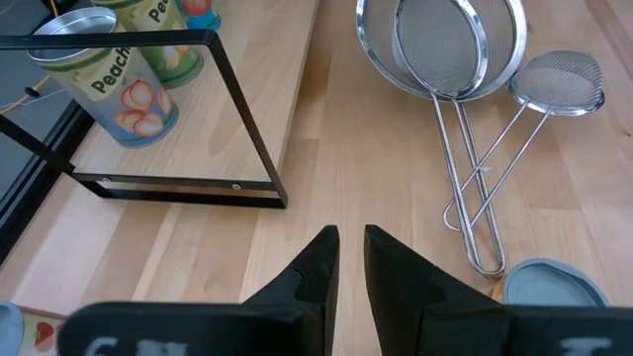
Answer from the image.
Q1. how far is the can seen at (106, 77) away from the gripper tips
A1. Distance is 9.6 inches.

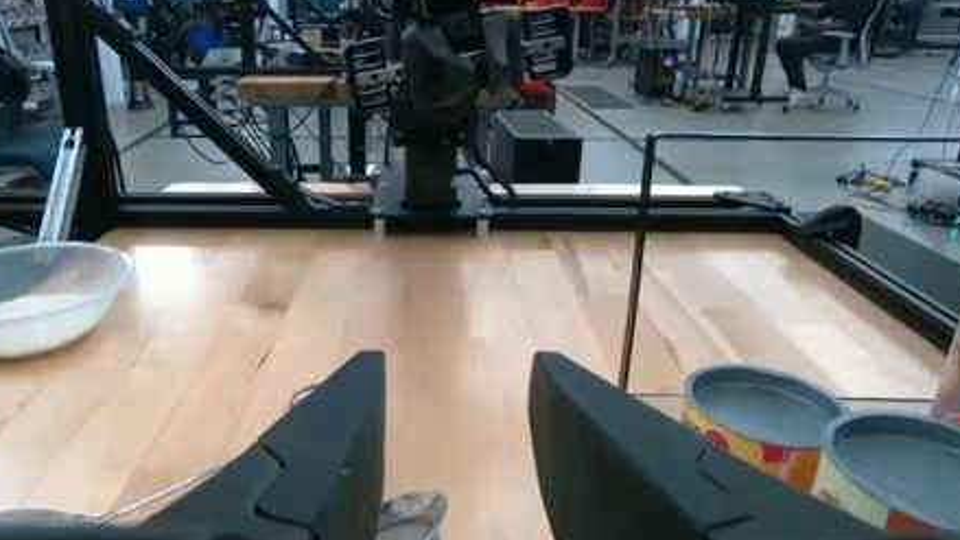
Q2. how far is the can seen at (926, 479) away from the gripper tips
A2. Distance is 7.9 inches.

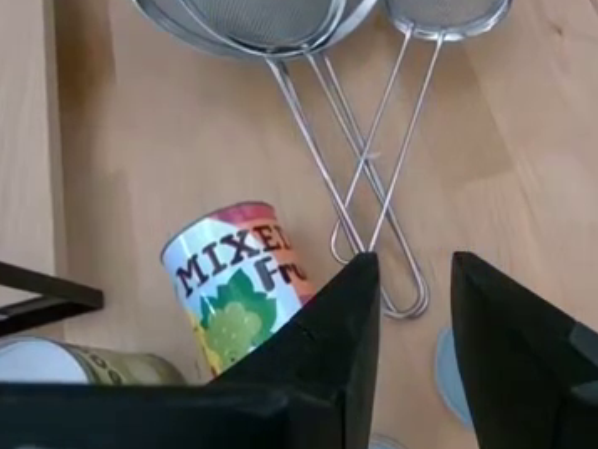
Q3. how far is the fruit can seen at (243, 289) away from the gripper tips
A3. Distance is 6.3 inches.

